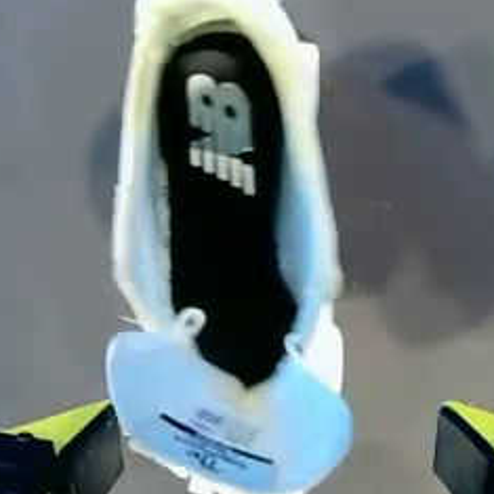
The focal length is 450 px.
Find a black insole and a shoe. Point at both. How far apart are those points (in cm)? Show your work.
Black insole: pixel (217, 114), depth ≈ 20.3 cm
Shoe: pixel (217, 230), depth ≈ 21.5 cm
Offset across the image ≈ 5.5 cm
Depth offset = 21.5 - 20.3 = 1.2 cm
Straight-line distance = √(offset across the image² + depth offset²) = √(5.5² + 1.2²) = 5.6 cm
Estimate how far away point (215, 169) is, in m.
0.211
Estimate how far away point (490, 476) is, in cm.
7.6
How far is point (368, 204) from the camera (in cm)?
25.6
